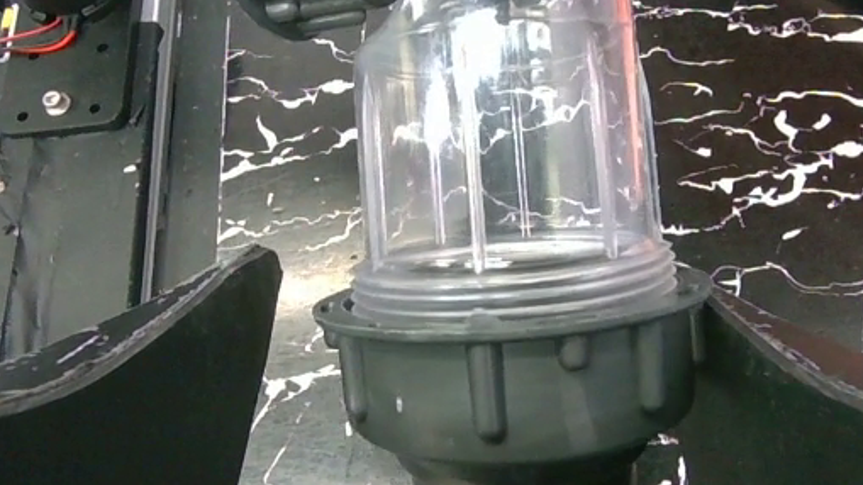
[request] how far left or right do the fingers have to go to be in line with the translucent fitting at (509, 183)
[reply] 0.9 centimetres to the right.
